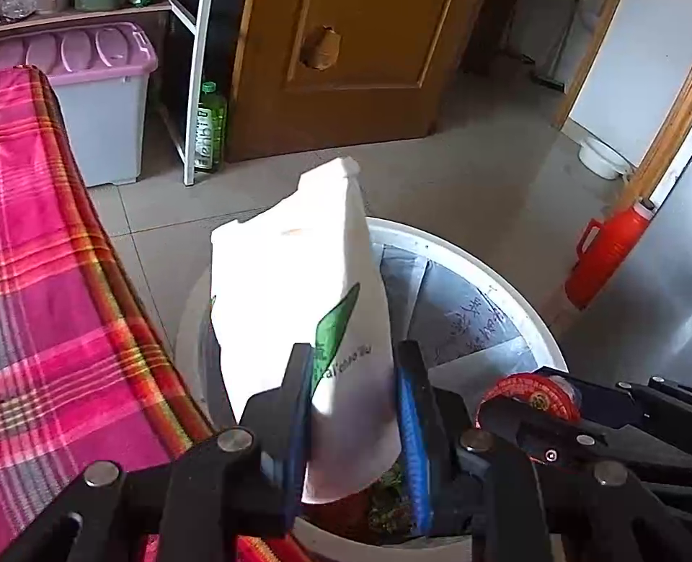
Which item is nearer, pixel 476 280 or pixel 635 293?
pixel 476 280

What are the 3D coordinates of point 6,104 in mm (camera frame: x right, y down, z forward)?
(-266, -129, 250)

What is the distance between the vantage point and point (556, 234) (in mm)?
1342

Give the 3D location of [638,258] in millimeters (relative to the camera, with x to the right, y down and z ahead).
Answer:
(420, -24, 539)

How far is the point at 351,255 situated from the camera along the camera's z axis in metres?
0.108

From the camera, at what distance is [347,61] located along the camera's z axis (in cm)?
110.7

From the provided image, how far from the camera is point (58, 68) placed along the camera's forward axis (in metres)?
0.690

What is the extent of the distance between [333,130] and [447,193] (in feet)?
1.304

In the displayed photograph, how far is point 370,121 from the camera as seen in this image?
4.344ft

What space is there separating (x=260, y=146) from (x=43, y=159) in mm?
984

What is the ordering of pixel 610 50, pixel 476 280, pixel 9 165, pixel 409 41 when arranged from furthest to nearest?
pixel 610 50 → pixel 409 41 → pixel 476 280 → pixel 9 165

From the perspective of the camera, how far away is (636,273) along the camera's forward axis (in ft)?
1.795

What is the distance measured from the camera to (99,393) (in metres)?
0.143

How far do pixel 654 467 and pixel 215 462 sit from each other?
0.422ft

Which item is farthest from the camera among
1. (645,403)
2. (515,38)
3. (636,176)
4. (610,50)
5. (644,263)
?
(515,38)

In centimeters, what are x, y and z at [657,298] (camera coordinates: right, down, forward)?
(44.5, 3.6, 52.2)

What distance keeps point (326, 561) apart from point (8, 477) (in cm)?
12.7

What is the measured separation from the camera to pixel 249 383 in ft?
0.389

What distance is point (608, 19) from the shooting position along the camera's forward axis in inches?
66.48

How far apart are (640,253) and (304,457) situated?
62.3 cm

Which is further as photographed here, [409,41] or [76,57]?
[409,41]

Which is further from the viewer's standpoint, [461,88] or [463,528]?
[461,88]

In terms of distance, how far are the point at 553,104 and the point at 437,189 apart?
1.877 meters
